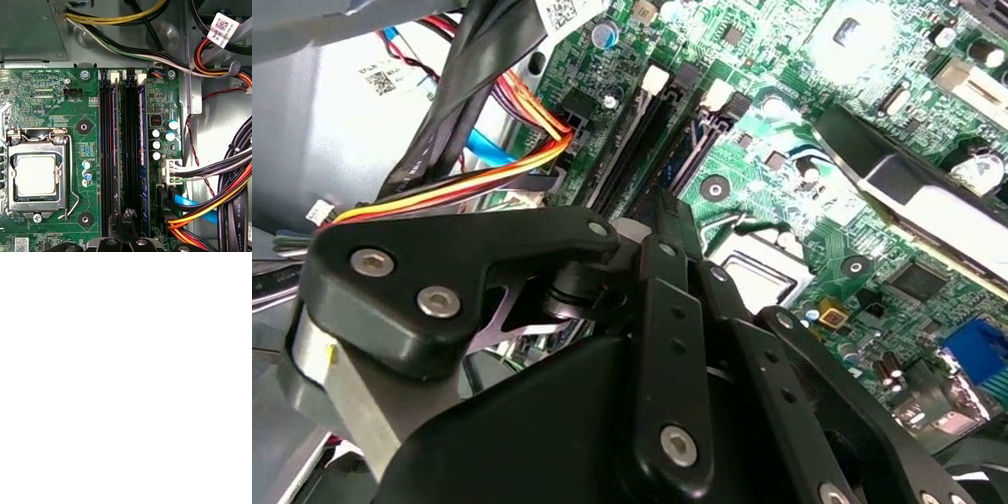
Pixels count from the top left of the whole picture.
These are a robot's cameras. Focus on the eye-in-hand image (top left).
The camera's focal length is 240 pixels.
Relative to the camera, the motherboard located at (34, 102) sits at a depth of 8 in.
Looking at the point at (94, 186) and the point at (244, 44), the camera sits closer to the point at (244, 44).
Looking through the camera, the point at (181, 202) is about 7 in away.
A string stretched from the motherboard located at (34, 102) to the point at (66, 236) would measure 4 in.
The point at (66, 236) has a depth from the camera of 8 in.
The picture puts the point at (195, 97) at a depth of 9 in.
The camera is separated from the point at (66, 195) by 8 in.
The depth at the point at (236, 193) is 6 in.
